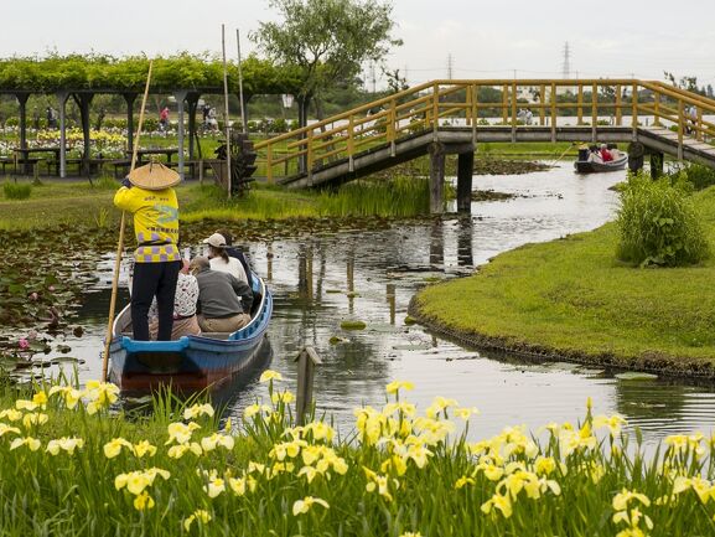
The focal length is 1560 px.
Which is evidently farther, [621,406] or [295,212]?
[295,212]

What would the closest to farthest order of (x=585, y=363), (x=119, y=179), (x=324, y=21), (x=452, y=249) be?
(x=585, y=363), (x=452, y=249), (x=119, y=179), (x=324, y=21)

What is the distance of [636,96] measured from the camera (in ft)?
120

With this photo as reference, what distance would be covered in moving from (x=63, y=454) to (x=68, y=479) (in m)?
0.39

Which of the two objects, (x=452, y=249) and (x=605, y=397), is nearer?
(x=605, y=397)

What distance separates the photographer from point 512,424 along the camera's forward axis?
44.0ft

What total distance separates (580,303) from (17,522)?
12.9 metres

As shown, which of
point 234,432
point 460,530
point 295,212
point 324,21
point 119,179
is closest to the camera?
point 460,530

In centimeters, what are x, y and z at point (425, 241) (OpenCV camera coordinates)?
(134, -54, 3083)

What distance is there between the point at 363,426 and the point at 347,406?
6800 mm

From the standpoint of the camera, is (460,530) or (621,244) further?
(621,244)

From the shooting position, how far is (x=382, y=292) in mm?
23032

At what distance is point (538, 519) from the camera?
6.89m

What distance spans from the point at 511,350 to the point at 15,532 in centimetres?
1106

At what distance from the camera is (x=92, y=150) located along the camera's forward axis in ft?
183

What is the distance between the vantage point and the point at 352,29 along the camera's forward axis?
167 ft

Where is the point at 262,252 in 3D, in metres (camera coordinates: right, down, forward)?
(-1.75, -0.29, 28.59)

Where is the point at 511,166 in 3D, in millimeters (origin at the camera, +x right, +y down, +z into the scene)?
(6479, -4284, 65893)

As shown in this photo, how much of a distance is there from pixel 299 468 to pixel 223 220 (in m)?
25.7

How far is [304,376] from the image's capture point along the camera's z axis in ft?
30.4

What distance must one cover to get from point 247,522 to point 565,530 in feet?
4.80

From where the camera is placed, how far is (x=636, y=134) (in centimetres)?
3749

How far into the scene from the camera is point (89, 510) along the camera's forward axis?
747 cm
